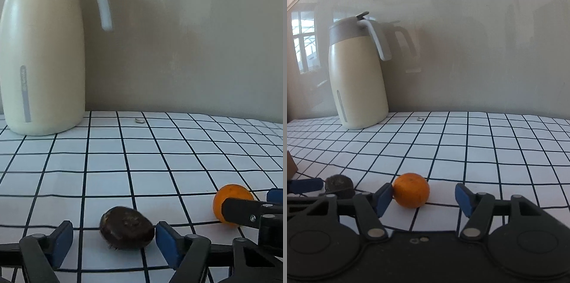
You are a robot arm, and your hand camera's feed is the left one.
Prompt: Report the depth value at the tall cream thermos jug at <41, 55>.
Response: About 25.0 cm

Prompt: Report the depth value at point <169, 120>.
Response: About 39.2 cm

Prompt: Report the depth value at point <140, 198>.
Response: About 20.7 cm

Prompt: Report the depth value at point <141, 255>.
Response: About 15.0 cm

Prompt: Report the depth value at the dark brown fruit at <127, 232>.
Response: About 14.4 cm

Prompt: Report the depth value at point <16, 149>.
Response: About 26.1 cm

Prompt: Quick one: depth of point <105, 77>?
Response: About 39.6 cm

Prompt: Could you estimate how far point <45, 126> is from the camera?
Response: About 29.0 cm

